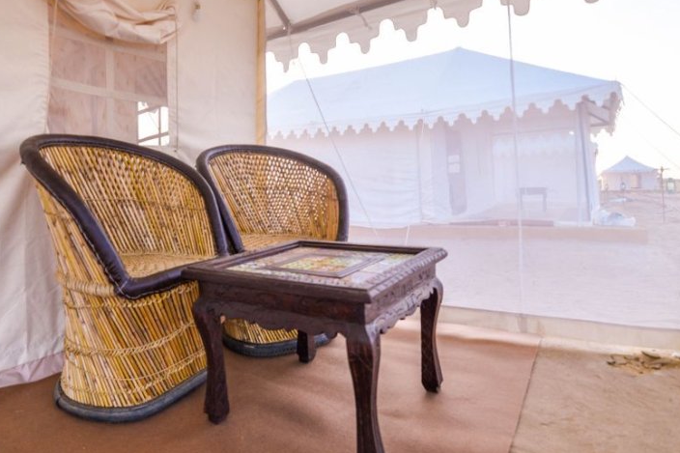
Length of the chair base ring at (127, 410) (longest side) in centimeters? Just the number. 39.8
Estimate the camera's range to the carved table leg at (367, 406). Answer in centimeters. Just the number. 94.4
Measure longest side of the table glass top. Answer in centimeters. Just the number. 45.5
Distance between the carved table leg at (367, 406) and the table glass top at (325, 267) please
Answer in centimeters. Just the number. 33.6
